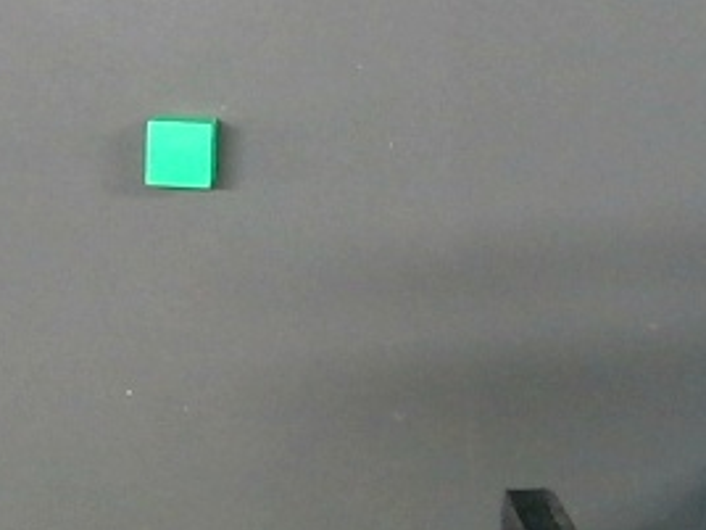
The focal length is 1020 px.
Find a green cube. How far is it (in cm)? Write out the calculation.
Location: (177, 143)
Edge pixels: (146, 154), (217, 154)
Size in pixels = 217 - 146 = 71 px
Actual size ≈ 4.0 cm
Distance = focal length · actual size / size in pixels = 1020 · 4.0 / 71 = 57.5 cm
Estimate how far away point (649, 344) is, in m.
0.59
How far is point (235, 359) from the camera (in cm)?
60.0
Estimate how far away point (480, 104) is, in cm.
57.5
